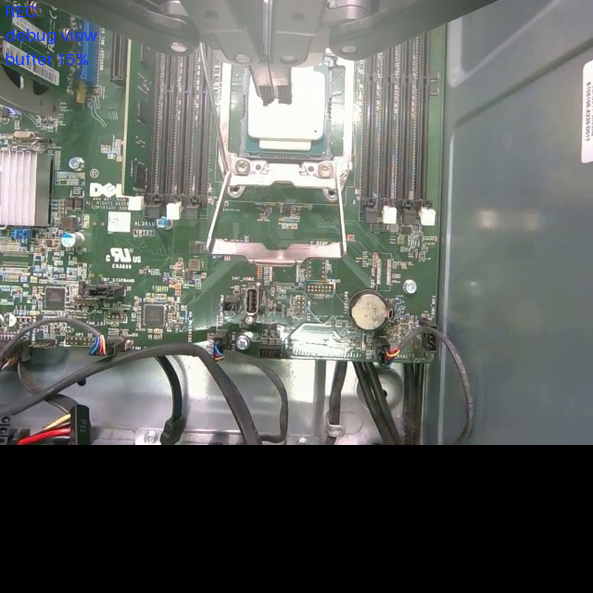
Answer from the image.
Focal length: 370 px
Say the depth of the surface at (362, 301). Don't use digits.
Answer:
twenty-one centimetres
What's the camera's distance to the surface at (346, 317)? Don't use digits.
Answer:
twenty-one centimetres
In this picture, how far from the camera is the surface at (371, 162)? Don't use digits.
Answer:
twenty-one centimetres
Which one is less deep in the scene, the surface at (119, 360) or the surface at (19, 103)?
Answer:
the surface at (19, 103)
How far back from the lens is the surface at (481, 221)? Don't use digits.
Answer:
seventeen centimetres
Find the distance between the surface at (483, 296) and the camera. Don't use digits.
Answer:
seventeen centimetres
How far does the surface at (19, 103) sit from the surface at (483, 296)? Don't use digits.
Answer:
twenty-three centimetres
